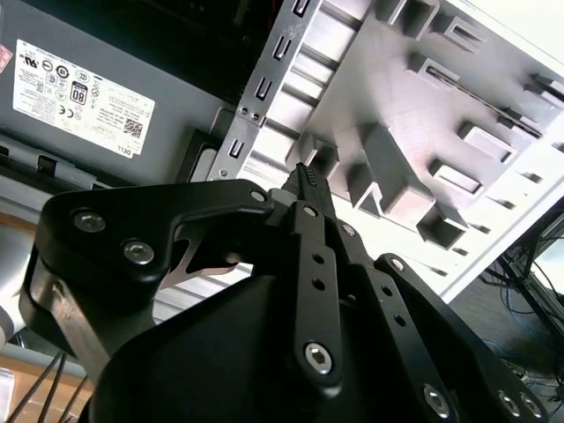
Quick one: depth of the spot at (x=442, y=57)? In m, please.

0.32

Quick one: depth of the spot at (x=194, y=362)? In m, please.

0.06

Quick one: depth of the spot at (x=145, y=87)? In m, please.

0.20

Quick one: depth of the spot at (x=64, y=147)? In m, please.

0.22

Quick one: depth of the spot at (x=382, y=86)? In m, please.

0.34

